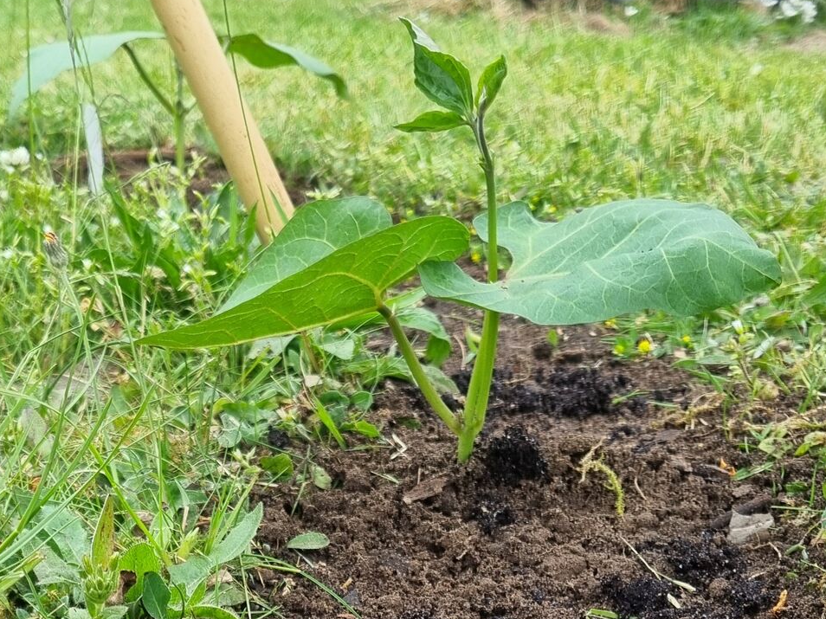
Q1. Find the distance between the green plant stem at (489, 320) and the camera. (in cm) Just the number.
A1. 49.2

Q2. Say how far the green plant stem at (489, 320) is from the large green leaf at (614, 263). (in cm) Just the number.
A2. 4.4

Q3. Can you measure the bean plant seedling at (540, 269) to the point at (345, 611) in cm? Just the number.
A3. 11.1

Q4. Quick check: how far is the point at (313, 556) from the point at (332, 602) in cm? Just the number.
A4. 2.2

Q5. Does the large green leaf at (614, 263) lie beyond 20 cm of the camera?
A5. Yes

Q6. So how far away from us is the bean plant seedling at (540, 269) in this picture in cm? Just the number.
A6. 48.1

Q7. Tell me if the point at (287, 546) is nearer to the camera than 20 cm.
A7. No

